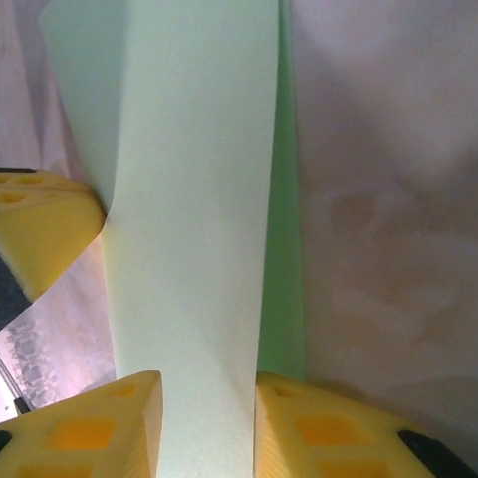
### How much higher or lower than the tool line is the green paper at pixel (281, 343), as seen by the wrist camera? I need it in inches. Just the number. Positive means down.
-0.4

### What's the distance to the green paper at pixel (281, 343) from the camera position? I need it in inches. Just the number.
3.6

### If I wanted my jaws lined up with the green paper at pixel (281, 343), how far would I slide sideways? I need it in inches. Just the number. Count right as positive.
+0.7

